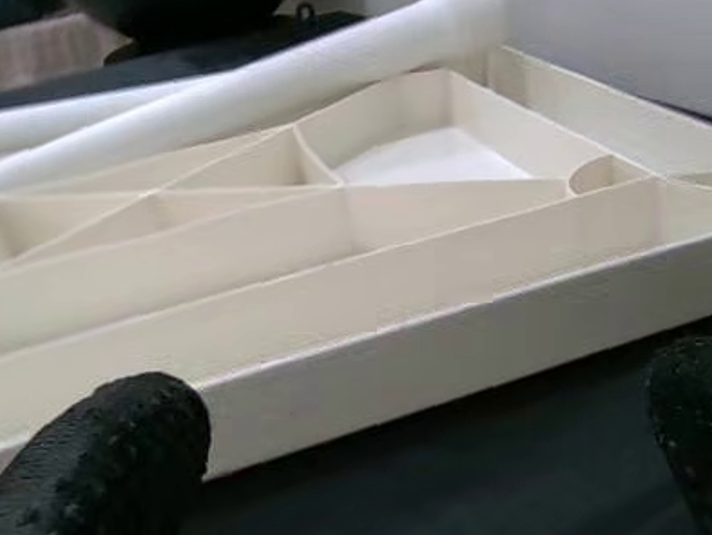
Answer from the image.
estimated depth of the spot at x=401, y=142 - 433 millimeters
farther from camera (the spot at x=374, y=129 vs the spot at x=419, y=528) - the spot at x=374, y=129
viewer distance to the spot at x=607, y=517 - 178 millimeters
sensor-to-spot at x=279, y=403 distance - 204 millimeters
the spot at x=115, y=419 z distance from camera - 80 millimeters
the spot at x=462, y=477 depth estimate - 198 millimeters
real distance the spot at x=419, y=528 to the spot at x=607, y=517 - 47 millimeters
